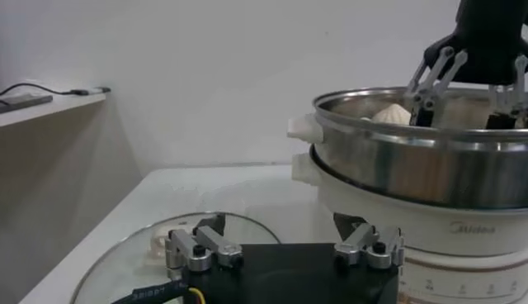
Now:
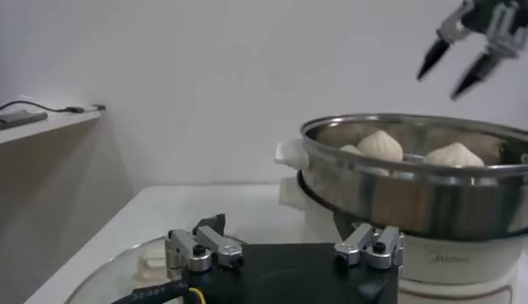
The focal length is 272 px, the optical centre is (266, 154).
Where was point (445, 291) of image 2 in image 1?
[467, 262]
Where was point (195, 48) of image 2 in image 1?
[199, 24]
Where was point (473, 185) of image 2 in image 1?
[499, 150]
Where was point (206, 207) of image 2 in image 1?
[217, 189]
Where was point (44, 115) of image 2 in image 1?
[50, 97]
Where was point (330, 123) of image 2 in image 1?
[343, 98]
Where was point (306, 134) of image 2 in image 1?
[319, 106]
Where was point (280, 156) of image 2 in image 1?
[292, 130]
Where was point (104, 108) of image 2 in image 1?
[109, 90]
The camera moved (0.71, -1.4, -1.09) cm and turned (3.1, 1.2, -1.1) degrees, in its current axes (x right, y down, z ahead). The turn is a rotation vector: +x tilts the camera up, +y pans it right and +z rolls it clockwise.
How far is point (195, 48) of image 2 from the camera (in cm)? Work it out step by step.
Same point in image 1: (199, 24)
Lens distortion: small
Corrected for the turn = (199, 24) rotated by (-3.1, -1.2, 1.1) degrees = (197, 40)
Shift in y = 40 - 48 = -8 px, too small to triangulate
Depth by eye ~ 65.5 cm
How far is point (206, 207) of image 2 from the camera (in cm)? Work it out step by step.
Same point in image 1: (217, 189)
Lens distortion: small
Corrected for the turn = (217, 189) rotated by (-3.1, -1.2, 1.1) degrees = (210, 203)
Shift in x = 210 - 206 = 4 px, too small to triangulate
Depth by eye ~ 62.7 cm
